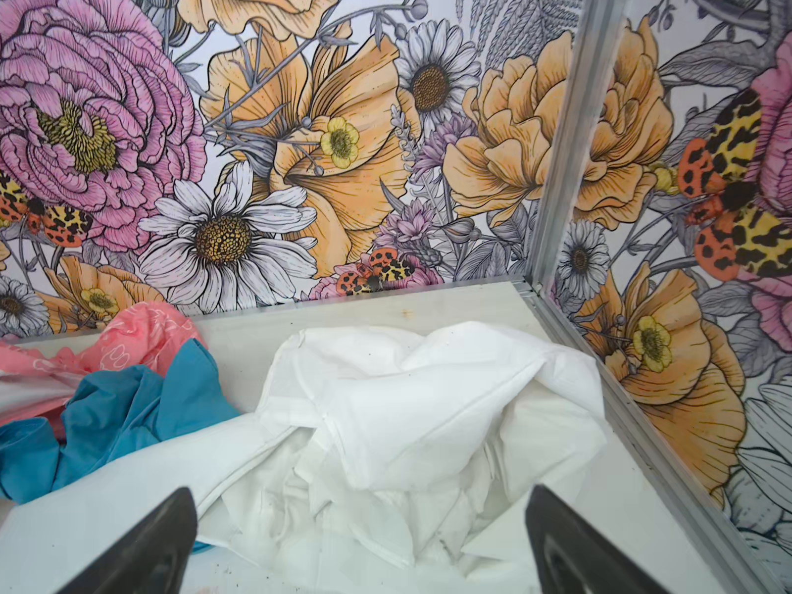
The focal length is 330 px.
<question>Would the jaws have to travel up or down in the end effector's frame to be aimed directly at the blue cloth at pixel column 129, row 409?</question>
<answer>Down</answer>
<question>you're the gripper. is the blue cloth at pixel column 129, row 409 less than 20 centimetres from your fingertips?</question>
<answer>No</answer>
